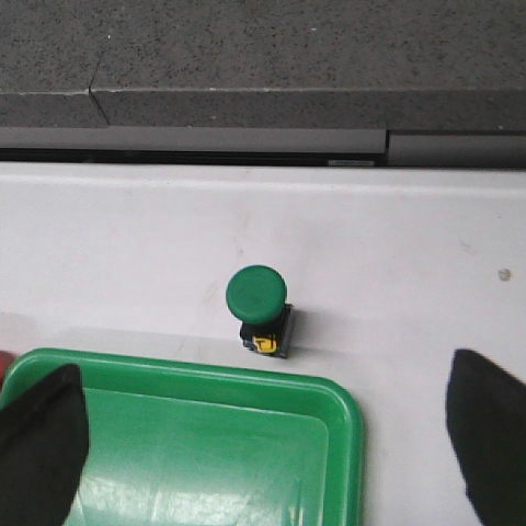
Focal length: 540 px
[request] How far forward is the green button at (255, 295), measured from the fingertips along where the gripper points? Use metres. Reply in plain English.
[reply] That'd be 0.200m.
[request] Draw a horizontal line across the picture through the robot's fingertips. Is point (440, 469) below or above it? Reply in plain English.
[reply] In the picture, point (440, 469) is below the robot's fingertips.
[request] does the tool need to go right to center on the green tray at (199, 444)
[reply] No
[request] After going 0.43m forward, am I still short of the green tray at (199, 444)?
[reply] No
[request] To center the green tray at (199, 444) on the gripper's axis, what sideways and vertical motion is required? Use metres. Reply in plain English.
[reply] It's 0.045m left and 0.180m down in the gripper's frame.
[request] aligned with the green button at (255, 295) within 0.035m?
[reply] No
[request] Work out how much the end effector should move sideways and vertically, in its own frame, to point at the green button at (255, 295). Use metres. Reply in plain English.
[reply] Move 0.008m left and 0.070m down.
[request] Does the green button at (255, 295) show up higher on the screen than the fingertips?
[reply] Yes.
